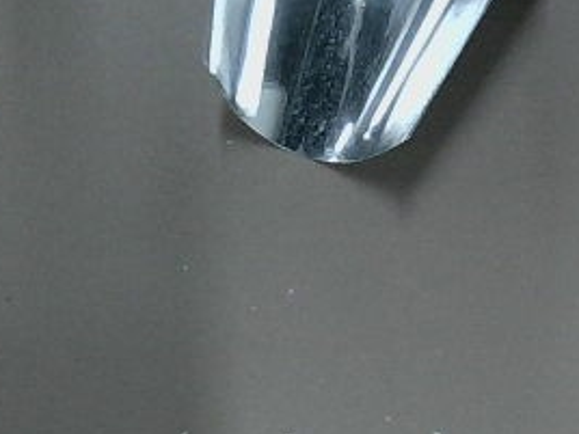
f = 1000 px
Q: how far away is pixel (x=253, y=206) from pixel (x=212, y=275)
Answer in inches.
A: About 1.1 in.
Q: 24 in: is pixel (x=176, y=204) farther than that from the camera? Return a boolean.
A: False
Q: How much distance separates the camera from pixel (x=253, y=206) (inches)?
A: About 13.3 in.
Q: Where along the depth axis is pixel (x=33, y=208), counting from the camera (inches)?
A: About 13.5 in.
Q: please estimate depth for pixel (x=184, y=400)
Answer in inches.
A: About 13.1 in.
